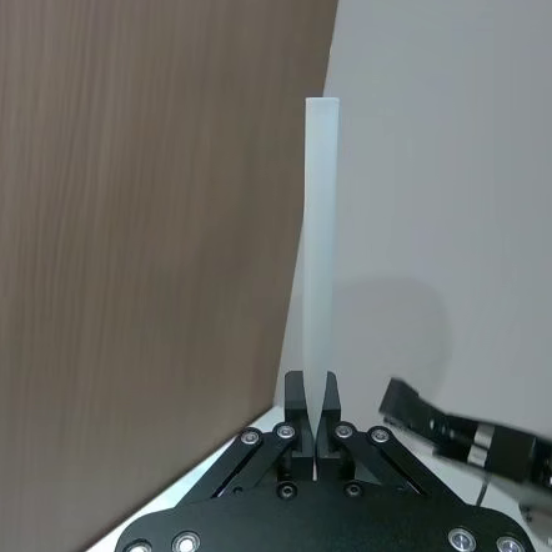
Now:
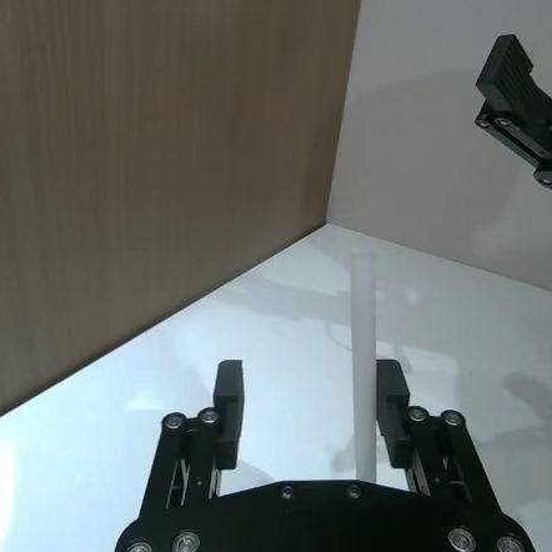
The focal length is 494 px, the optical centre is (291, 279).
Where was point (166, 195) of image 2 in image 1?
[125, 412]
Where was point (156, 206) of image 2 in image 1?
[115, 424]
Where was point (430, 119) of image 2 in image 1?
[364, 318]
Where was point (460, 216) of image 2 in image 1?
hidden
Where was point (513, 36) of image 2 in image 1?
[402, 380]
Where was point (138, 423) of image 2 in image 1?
out of view
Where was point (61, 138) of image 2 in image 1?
[38, 382]
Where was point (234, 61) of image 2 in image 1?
[193, 289]
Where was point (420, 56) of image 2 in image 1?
[353, 267]
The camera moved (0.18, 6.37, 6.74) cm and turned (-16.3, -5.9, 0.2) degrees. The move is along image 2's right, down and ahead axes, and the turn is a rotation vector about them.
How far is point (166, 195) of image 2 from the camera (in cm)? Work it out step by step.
In image 1: (125, 412)
Lens distortion: small
Corrected for the turn = (125, 412) rotated by (16.3, 5.9, -0.2) degrees = (185, 267)
Parallax in y = 267 - 195 = 72 px
Pixels from centre = 267 - 279 = -12 px
Depth = (focal length * move down - pixels from centre * move ahead) / parallax = (494 * 6.37 - (-12) * 6.74) / 72 = (3146.78 - (-80.88)) / 72 = 3227.66 / 72 = 44.8 cm
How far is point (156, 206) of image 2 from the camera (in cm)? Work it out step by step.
In image 1: (115, 424)
Lens distortion: small
Corrected for the turn = (115, 424) rotated by (16.3, 5.9, -0.2) degrees = (177, 278)
Parallax in y = 278 - 206 = 72 px
Pixels from centre = 278 - 279 = -1 px
Depth = (focal length * move down - pixels from centre * move ahead) / parallax = (494 * 6.37 - (-1) * 6.74) / 72 = (3146.78 - (-6.74)) / 72 = 3153.52 / 72 = 43.8 cm
